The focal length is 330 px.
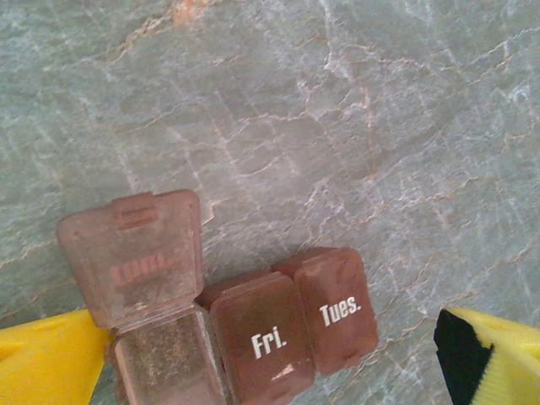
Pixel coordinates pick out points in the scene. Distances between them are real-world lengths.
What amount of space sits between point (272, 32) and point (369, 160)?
0.069 m

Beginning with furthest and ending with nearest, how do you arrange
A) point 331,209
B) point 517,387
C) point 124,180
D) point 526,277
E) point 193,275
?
point 526,277, point 331,209, point 124,180, point 193,275, point 517,387

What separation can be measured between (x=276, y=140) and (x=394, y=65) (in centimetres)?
7.9

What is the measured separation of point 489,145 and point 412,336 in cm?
12.0

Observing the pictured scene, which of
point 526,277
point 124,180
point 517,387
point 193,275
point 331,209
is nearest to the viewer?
point 517,387

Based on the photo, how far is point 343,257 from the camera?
11.7 cm

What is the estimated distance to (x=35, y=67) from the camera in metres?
0.099

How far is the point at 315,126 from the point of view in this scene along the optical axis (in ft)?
0.461

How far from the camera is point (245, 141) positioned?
0.416 feet

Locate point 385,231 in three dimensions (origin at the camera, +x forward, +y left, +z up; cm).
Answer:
(15.4, -5.6, -1.3)

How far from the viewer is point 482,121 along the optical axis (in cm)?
19.0

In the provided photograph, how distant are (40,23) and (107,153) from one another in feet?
0.142

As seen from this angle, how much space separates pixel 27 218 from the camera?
0.096 m

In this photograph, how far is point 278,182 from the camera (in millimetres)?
132

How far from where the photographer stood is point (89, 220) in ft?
0.244

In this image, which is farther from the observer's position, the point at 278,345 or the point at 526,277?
the point at 526,277

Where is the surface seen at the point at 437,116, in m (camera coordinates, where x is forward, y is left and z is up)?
(0.174, -0.091, 0.046)

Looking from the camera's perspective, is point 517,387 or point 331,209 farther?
point 331,209

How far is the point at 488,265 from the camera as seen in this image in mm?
186

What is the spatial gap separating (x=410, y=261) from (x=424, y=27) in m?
0.123

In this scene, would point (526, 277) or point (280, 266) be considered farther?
point (526, 277)

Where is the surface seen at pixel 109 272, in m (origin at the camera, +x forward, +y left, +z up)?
(0.077, 0.036, -0.016)

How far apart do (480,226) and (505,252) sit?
2.8 cm
